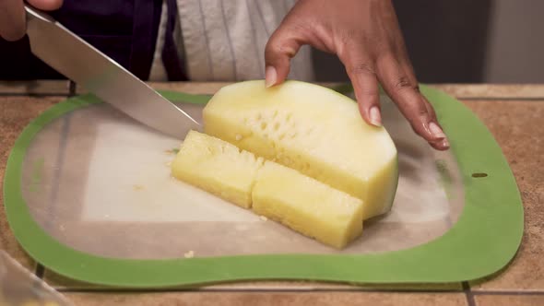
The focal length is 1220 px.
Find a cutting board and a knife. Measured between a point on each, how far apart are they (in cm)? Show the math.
Cutting board: pixel (210, 238), depth ≈ 81.8 cm
Knife: pixel (102, 76), depth ≈ 89.3 cm
Difference in the image plane ≈ 14.0 cm
Depth difference = 89.3 - 81.8 = 7.5 cm
Distance = √(difference in the image plane² + depth difference²) = √(14.0² + 7.5²) = 15.9 cm
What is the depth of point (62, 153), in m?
0.892
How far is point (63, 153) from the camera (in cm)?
89.2
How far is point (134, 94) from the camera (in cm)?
89.7
